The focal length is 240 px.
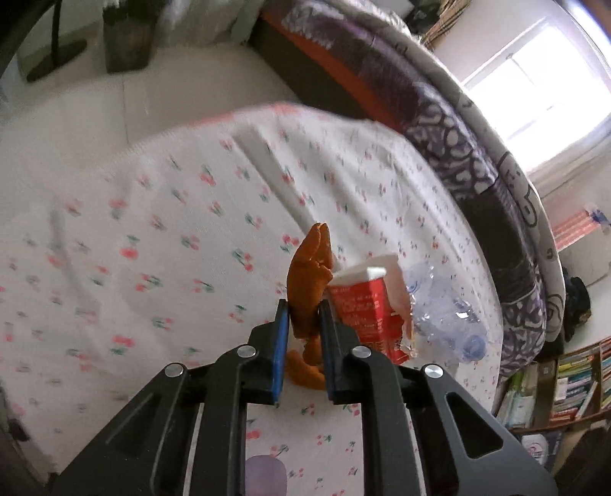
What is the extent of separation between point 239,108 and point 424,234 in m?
0.622

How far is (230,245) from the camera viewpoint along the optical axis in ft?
0.574

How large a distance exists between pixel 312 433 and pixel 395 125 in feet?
1.957

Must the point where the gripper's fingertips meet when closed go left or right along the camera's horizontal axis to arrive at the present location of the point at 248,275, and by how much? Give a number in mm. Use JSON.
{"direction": "left", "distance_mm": 42}

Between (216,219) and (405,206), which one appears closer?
(216,219)

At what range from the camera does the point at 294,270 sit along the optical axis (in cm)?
10.8

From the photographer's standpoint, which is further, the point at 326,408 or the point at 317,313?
the point at 326,408

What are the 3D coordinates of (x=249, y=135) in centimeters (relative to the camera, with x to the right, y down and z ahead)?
(-5.6, -11.6, 21.5)

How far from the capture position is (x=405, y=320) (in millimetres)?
170

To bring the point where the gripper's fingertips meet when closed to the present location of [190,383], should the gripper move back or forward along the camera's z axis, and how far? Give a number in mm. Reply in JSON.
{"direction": "back", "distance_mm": 69}

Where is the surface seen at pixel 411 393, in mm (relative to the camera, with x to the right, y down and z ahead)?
(34, 46, 60)

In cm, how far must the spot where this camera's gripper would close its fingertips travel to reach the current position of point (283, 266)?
6.5

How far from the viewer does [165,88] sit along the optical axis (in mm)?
500

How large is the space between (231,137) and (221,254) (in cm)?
12.2

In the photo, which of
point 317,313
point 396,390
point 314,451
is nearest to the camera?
point 396,390

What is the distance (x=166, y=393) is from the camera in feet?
0.162

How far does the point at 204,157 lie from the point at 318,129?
0.162 metres

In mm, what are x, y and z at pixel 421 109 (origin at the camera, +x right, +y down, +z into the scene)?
(267, -324, 425)

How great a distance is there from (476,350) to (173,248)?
1.166 feet

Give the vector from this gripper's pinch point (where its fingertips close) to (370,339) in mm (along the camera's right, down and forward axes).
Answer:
(50, 33, 34)

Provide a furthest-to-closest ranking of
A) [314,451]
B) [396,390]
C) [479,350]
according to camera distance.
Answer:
[479,350] > [314,451] > [396,390]

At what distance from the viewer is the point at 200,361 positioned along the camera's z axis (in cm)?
13.6

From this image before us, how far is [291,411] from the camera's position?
149 millimetres

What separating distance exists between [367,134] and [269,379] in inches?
14.71

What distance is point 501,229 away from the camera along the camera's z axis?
0.383 m

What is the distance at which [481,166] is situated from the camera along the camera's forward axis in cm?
39.0

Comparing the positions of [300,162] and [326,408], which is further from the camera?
[300,162]
